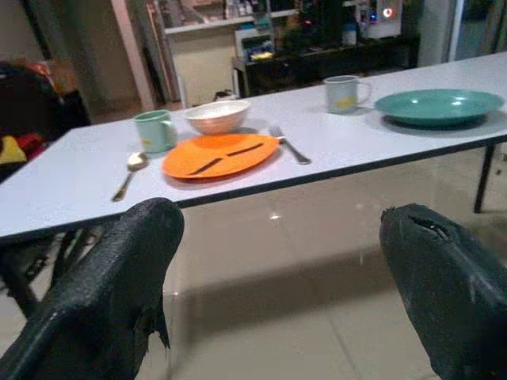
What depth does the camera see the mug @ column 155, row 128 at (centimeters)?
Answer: 65.7
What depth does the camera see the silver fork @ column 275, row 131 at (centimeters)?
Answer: 69.2
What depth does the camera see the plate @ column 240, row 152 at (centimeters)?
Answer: 60.2
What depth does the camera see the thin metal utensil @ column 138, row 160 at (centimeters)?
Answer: 61.2
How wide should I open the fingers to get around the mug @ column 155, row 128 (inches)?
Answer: 2.9
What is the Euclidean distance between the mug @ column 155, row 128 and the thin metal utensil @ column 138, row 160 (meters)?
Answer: 0.084
